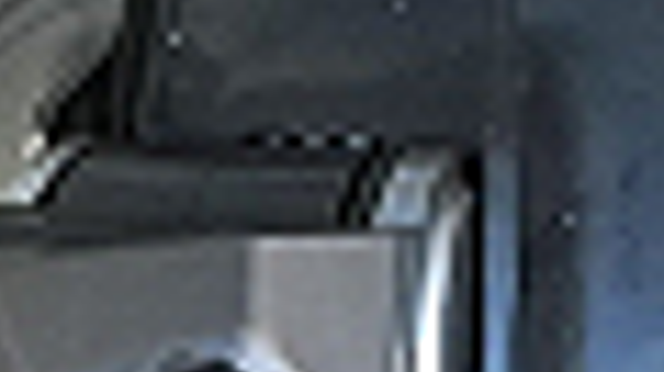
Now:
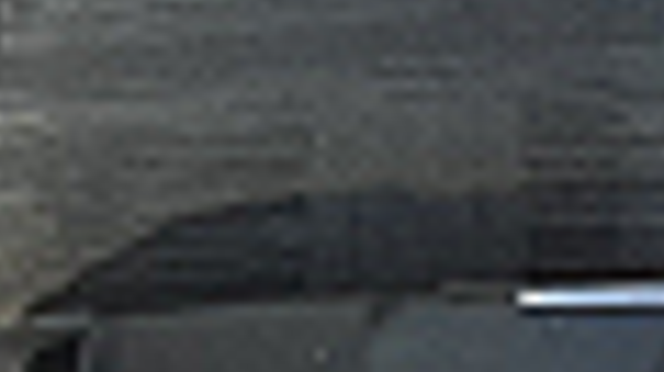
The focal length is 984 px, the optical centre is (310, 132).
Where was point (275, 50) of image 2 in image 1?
out of view
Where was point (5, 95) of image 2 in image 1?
out of view
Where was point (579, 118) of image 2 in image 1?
out of view
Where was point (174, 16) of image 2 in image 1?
out of view
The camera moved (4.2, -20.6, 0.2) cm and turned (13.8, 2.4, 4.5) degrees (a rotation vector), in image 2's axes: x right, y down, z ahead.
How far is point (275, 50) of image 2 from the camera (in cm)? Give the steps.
In image 1: out of view, so can't triangulate
Estimated depth: about 83.0 cm
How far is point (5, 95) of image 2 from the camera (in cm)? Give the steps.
In image 1: out of view, so can't triangulate
Estimated depth: about 90.3 cm
